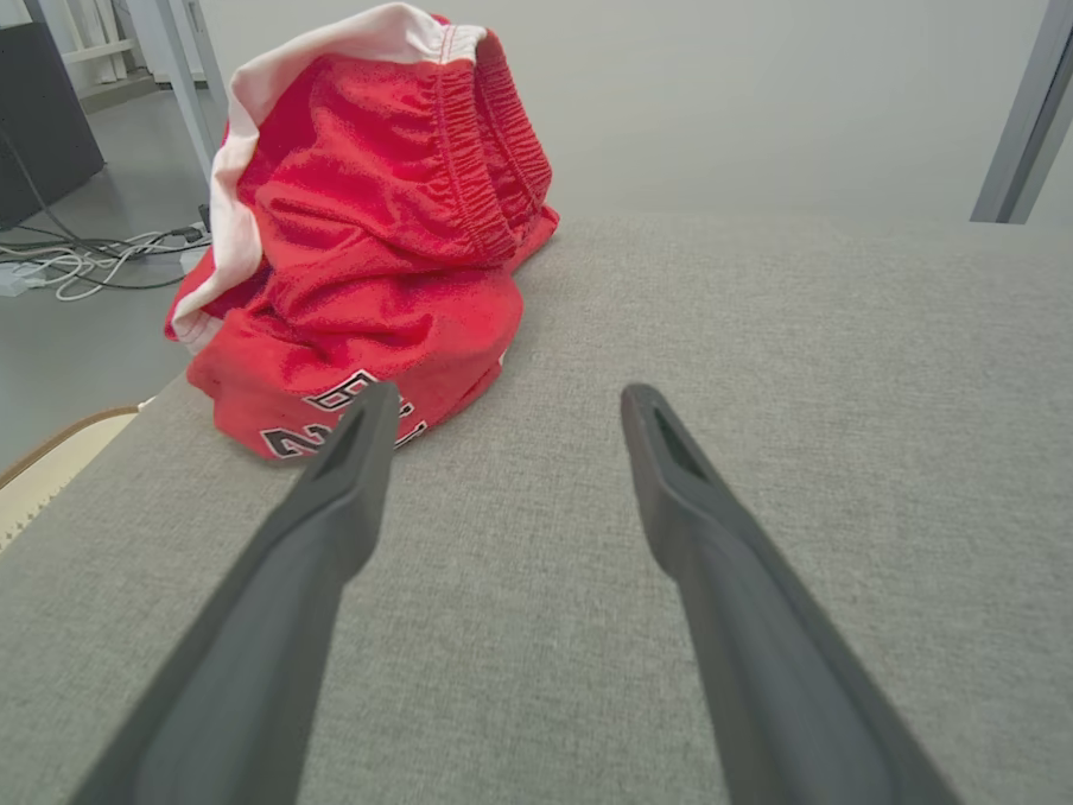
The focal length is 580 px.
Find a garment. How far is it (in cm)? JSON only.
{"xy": [380, 215], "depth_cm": 25.3}
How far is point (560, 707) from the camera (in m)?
0.168
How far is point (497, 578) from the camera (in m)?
0.200
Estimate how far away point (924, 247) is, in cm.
36.0
